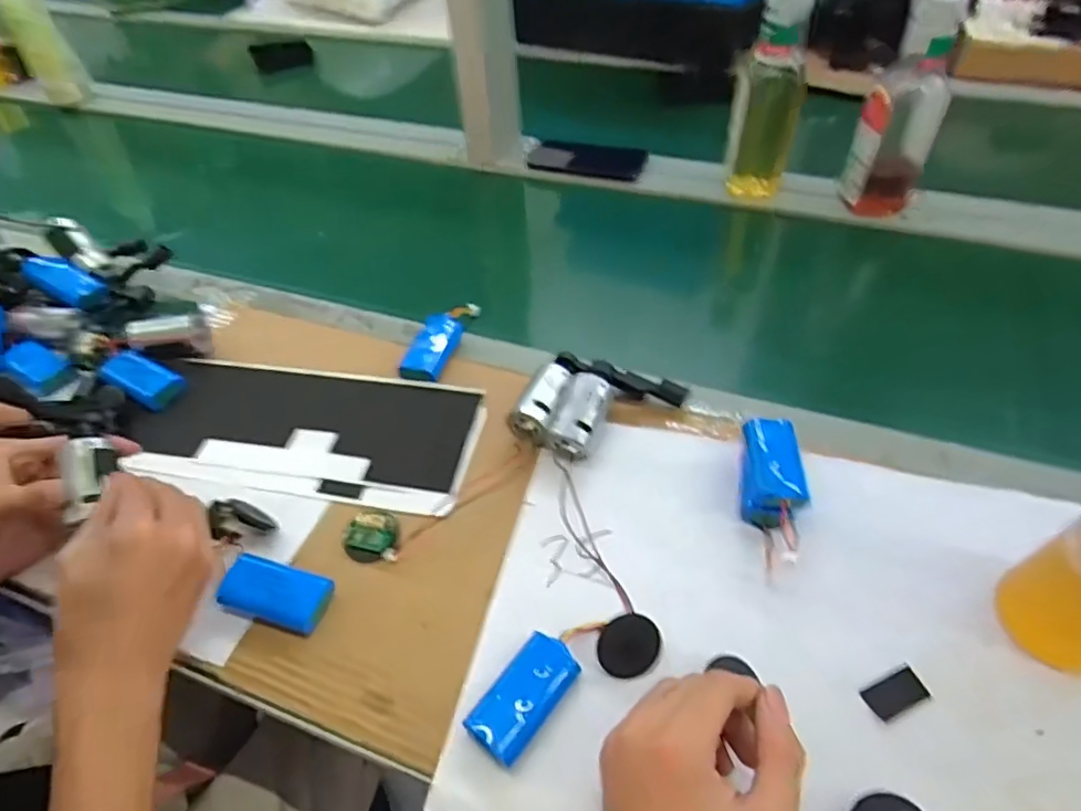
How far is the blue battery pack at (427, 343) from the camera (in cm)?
56.3
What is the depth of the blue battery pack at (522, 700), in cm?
36.2
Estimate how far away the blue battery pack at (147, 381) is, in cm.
55.3
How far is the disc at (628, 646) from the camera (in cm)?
37.7
